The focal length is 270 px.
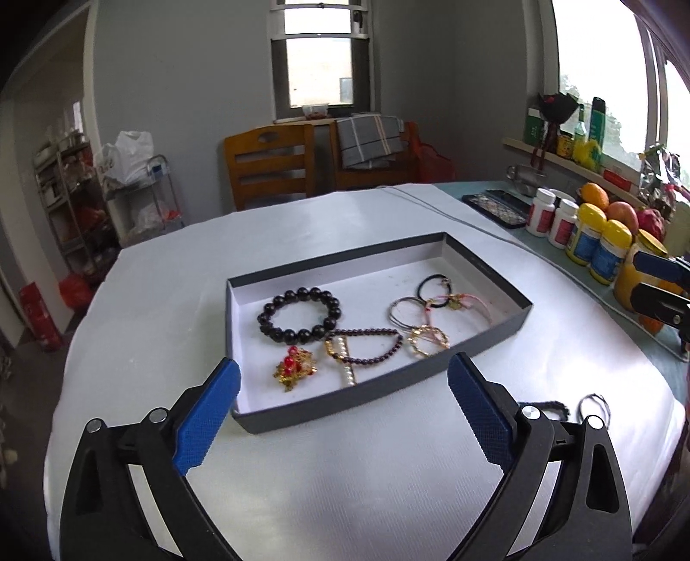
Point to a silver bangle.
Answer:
[405,312]

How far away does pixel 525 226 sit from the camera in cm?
45.2

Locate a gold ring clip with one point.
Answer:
(428,335)

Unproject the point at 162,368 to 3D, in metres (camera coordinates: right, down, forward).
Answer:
(-0.198, 0.090, 0.229)

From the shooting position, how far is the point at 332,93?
3.662ft

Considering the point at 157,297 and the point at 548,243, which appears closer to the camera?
the point at 157,297

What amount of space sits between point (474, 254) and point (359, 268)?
5.82 inches

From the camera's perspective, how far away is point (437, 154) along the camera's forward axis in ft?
3.55

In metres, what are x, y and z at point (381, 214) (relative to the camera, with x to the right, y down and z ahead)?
(0.069, -0.136, 0.494)

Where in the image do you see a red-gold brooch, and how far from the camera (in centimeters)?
(296,367), 21.8 centimeters

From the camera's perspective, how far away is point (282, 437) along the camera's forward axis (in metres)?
0.18

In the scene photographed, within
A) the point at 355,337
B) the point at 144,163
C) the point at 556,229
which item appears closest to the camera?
the point at 355,337

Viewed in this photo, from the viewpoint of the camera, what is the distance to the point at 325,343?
0.800 feet

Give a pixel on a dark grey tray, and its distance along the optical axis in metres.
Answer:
(345, 401), 0.189 metres

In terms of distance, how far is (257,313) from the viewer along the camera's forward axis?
291 mm

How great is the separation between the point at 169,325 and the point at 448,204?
22.07 inches

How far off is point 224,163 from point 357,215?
93.5 centimetres

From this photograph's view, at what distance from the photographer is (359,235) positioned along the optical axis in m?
0.43

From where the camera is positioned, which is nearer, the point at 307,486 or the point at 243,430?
the point at 307,486

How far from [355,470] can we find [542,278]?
1.205 feet

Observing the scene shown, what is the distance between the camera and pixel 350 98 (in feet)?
3.79

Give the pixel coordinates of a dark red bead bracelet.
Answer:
(366, 345)

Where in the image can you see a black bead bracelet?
(299, 314)
